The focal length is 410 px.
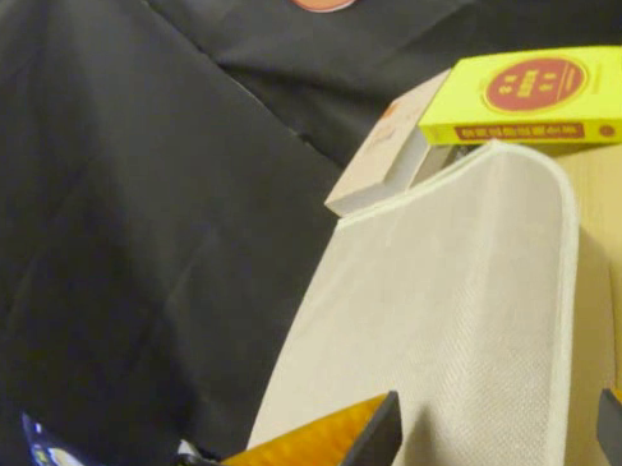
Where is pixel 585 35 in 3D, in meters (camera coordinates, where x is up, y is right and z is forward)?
(0.409, 0.435, 0.519)

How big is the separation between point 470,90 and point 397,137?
0.134 meters

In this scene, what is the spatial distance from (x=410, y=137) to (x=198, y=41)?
0.812 meters

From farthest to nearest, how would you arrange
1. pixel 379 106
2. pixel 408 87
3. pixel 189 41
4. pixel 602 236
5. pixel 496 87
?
pixel 189 41 → pixel 379 106 → pixel 408 87 → pixel 496 87 → pixel 602 236

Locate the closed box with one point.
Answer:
(459, 323)

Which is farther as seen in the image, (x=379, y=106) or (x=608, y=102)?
(x=379, y=106)

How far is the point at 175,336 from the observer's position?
3.356 feet

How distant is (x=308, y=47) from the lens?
2.876 feet

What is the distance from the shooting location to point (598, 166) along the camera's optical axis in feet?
1.168

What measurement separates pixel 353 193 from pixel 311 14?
53.3 cm

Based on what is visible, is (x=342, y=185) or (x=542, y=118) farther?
(x=342, y=185)

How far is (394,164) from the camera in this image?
533 millimetres

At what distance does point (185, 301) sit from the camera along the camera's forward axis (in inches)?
40.60

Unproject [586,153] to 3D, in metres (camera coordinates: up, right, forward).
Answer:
(0.107, 0.308, 0.384)

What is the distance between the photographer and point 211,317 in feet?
3.447

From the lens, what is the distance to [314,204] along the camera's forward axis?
1103 millimetres

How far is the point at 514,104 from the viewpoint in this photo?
425 mm
